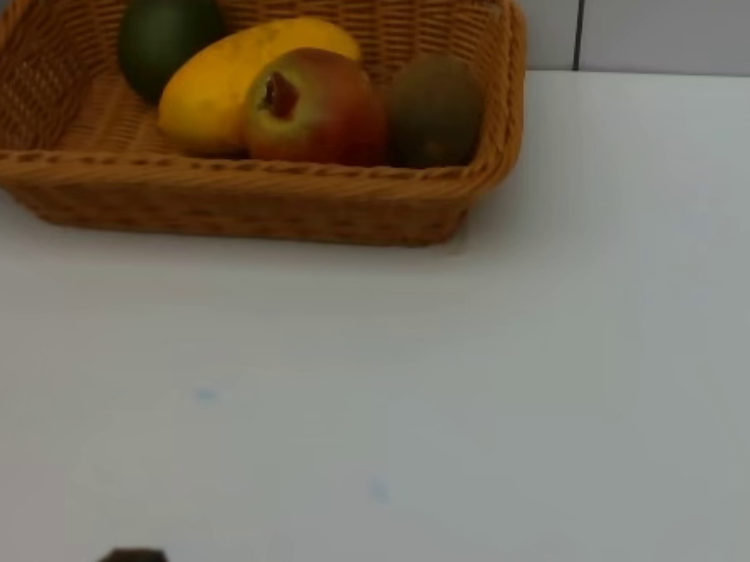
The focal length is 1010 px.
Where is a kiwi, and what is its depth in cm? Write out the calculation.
Pixel: (433, 98)
Edges: (388, 111), (482, 111)
Span in pixels = 482 − 388 = 94 px
True span ≈ 5.2 cm
Depth = focal length × true span ÷ span in pixels = 1010 × 5.2 ÷ 94 = 55.9 cm
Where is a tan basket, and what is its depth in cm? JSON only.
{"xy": [52, 126], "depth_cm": 60.5}
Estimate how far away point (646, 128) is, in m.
0.639
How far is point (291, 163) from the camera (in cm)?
50.3
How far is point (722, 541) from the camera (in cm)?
43.5
